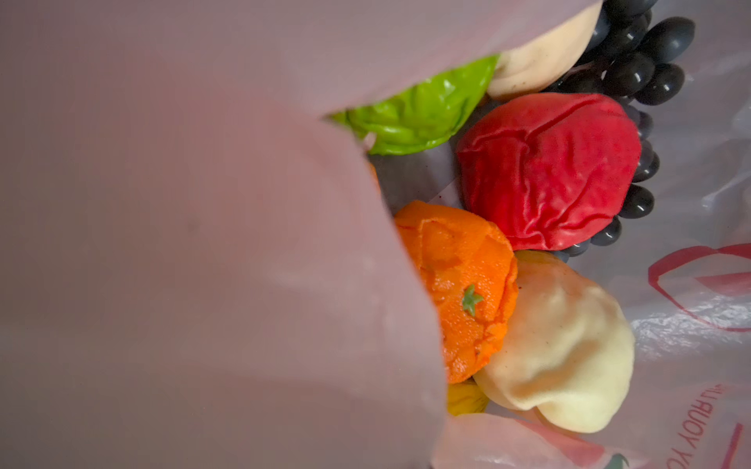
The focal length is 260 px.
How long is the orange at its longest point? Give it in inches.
~2.4 inches
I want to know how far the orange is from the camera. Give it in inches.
~4.1 inches
